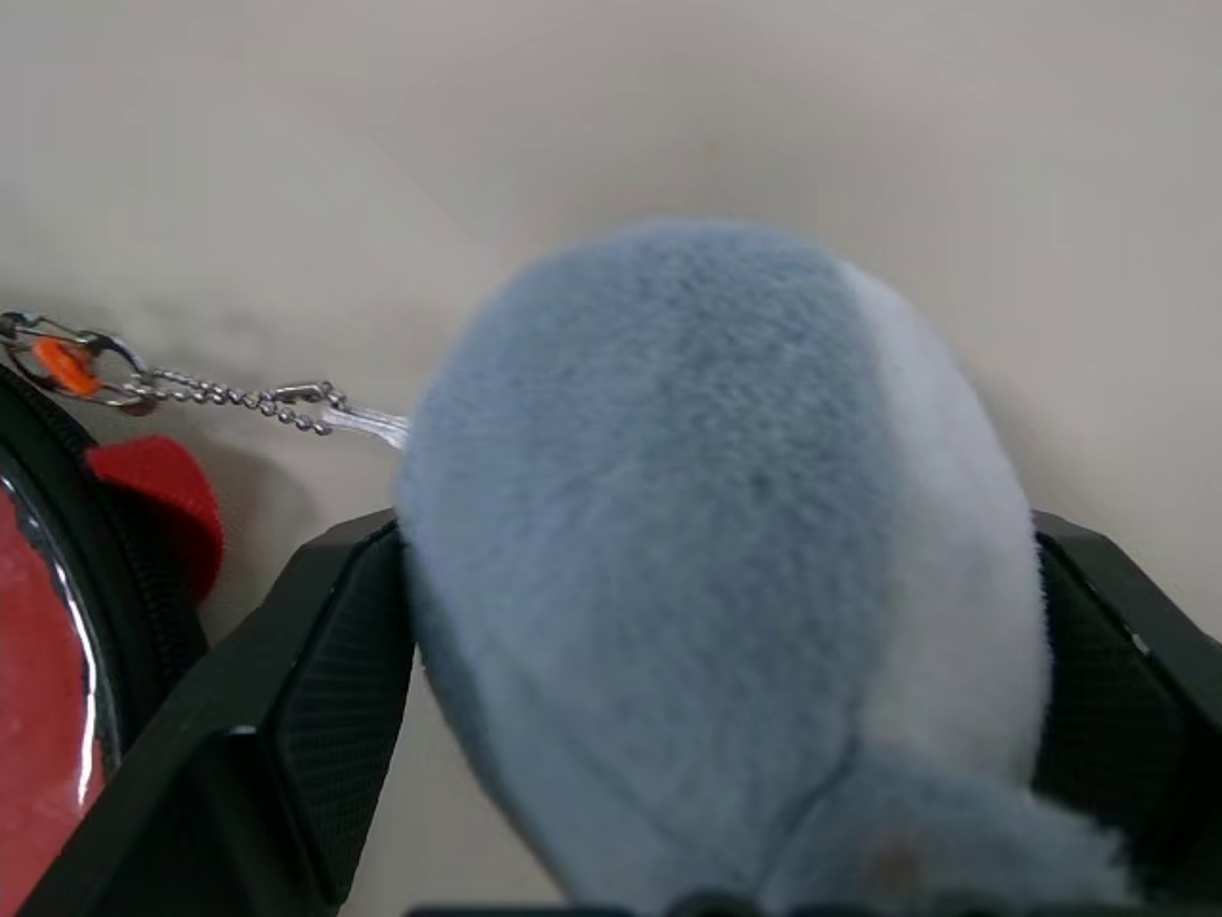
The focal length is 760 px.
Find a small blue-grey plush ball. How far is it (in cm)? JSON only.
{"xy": [709, 556], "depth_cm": 6.3}
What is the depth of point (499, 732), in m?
0.072
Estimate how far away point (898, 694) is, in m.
0.061
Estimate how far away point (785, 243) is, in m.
0.081
